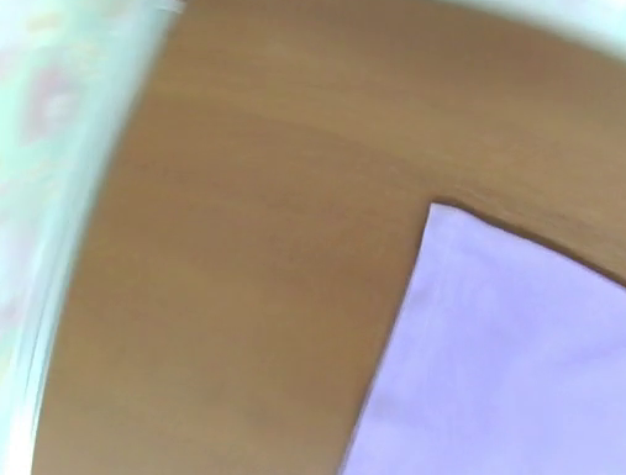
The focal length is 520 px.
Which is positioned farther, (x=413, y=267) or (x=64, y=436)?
(x=64, y=436)

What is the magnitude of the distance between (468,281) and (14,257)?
316mm

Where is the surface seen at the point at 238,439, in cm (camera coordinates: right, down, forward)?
(-4.2, 10.9, 26.7)

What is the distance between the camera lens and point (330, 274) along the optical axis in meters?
0.271

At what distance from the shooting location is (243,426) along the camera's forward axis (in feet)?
0.878

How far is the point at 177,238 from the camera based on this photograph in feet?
0.961

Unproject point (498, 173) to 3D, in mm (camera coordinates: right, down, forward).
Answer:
(96, -35, 260)

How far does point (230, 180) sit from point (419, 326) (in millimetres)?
131

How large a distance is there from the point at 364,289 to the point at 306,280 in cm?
3.1

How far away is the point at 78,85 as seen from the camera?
0.354 meters

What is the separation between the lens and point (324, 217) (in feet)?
0.906

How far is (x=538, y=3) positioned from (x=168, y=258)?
272 millimetres

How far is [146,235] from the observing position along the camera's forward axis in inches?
11.73

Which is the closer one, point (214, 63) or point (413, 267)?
point (413, 267)

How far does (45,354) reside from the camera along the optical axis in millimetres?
304

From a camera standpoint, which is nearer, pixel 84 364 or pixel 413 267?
pixel 413 267

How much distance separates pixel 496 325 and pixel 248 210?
0.477 ft

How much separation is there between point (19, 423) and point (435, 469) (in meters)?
0.301

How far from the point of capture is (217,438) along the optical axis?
0.269 m

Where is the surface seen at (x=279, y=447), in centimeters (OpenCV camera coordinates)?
(-1.9, 11.1, 26.1)

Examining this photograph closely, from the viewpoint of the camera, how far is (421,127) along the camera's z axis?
273 millimetres
